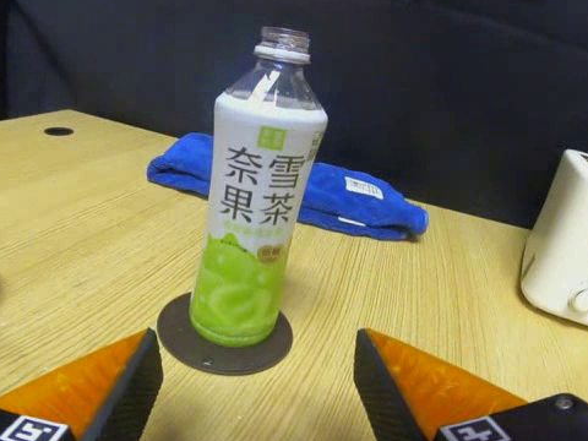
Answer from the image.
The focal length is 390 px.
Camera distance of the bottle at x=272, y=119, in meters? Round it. 0.18 meters
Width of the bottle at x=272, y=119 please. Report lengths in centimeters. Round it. 5 centimeters
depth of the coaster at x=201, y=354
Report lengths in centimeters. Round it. 23 centimeters
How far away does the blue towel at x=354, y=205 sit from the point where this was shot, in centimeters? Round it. 45 centimeters
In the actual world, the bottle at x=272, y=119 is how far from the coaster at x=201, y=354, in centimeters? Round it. 17 centimeters
